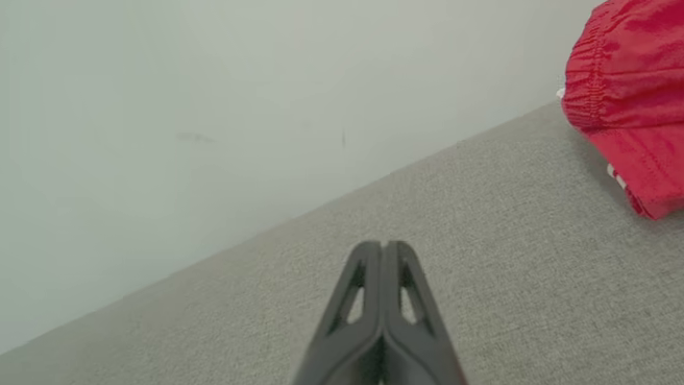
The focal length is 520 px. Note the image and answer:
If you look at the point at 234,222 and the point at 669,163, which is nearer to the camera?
the point at 669,163

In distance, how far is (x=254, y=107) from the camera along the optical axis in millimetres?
625

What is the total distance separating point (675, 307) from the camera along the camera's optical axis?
20.3cm

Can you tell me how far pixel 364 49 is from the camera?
584mm

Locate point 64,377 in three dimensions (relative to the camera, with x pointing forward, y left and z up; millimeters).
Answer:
(462, 237, -159)

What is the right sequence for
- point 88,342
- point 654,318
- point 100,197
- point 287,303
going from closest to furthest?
point 654,318 < point 287,303 < point 88,342 < point 100,197

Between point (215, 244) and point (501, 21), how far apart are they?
0.46 m

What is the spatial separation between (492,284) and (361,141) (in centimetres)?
39.1

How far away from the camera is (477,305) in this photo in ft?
0.85

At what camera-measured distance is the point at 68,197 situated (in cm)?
69.7

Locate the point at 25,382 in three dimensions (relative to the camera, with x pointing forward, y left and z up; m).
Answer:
(0.508, 0.297, -0.179)

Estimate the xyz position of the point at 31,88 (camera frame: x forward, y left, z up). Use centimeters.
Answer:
(63.3, 36.5, 12.3)

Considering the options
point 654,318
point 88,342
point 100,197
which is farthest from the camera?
point 100,197

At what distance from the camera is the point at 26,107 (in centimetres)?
64.5

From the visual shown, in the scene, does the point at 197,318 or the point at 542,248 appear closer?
the point at 542,248

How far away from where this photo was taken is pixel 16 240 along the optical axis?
73.4cm

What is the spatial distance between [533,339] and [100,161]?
0.60 metres

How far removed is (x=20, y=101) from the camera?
25.29 inches

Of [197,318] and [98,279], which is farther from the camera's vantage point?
[98,279]

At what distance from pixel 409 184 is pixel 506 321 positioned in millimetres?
189

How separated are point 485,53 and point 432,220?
1.015ft

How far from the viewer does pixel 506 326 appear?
239 millimetres

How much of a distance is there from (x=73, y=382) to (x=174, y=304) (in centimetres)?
9.8
